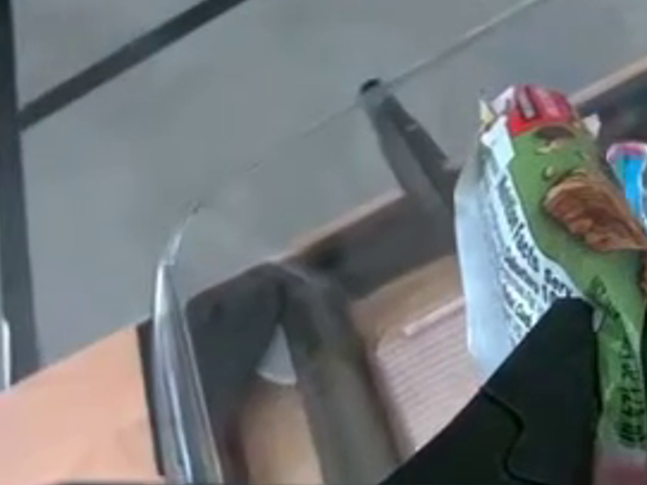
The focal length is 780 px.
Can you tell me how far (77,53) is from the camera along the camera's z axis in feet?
6.039

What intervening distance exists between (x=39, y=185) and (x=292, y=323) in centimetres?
154.0

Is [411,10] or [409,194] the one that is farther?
[411,10]

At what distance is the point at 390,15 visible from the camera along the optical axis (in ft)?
4.856

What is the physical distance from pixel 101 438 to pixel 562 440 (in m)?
0.261

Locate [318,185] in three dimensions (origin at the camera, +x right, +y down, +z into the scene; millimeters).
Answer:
(-1, -20, 278)

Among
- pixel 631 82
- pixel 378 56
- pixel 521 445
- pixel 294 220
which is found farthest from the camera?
pixel 378 56

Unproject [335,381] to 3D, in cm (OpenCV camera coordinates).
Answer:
(0.5, 4.6, 26.6)

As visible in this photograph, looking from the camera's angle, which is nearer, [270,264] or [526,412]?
[526,412]

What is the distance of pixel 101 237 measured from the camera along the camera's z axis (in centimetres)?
156.6

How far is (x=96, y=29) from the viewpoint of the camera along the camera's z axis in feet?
6.069

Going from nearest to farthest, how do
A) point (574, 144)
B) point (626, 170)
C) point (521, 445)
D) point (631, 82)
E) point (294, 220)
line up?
point (521, 445) → point (574, 144) → point (626, 170) → point (631, 82) → point (294, 220)

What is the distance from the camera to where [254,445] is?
0.890 ft

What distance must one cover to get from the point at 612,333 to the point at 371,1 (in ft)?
4.961

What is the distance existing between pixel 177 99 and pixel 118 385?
1.389m

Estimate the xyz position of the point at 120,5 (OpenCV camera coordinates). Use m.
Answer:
(-0.445, -0.536, 1.854)

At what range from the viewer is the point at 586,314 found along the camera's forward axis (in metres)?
0.092

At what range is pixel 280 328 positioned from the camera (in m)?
0.281

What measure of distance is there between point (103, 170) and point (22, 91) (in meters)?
0.377

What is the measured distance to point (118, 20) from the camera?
1.836 m

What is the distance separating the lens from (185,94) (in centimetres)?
163.4

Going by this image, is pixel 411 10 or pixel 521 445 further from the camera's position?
pixel 411 10

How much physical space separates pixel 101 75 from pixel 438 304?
5.362ft
